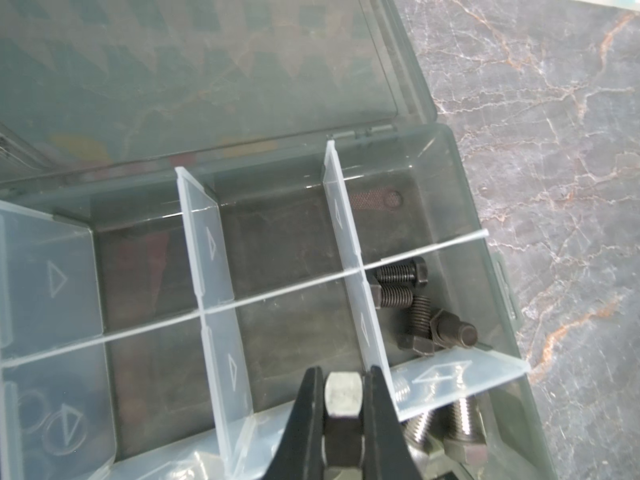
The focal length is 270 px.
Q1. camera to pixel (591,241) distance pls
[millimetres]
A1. 202 millimetres

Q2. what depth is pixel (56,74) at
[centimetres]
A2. 19.0 centimetres

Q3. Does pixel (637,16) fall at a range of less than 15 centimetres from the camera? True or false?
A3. False

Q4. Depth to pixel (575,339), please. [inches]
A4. 7.5 inches

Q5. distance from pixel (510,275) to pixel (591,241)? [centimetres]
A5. 8.2 centimetres

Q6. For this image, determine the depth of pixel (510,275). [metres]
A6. 0.193 metres

